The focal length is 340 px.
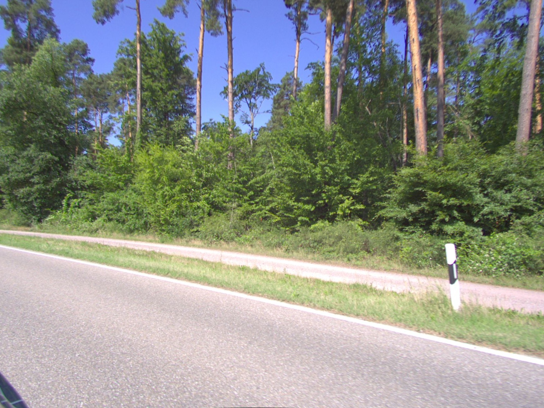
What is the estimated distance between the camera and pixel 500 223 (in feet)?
41.7

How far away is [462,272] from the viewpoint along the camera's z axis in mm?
10327

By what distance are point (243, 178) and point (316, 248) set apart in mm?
7491

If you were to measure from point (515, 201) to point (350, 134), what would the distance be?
841cm

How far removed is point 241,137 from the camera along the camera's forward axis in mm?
20294

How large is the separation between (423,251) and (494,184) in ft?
12.2

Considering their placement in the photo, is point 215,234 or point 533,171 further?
point 215,234

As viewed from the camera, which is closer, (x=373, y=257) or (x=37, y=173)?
(x=373, y=257)

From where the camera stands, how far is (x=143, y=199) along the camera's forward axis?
2304 centimetres

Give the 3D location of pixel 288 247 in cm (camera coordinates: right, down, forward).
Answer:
(70, 182, 1462)

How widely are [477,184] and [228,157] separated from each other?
16.4m

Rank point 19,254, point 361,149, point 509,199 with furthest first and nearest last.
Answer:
point 361,149 > point 509,199 > point 19,254

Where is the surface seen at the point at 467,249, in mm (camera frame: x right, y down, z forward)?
(6334, 1421, 11282)

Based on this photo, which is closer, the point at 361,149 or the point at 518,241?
the point at 518,241

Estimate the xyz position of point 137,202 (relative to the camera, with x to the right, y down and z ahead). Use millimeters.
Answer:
(-8495, -114, 21098)

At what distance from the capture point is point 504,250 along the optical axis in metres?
10.3

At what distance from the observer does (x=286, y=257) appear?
44.4ft

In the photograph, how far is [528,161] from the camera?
42.6 feet

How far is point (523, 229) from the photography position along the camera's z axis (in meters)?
12.1

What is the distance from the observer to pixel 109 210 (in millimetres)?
23848

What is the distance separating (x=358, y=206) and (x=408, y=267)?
5940 mm

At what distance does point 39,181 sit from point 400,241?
29.6 m

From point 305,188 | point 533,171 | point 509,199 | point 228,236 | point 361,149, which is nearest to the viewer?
point 509,199
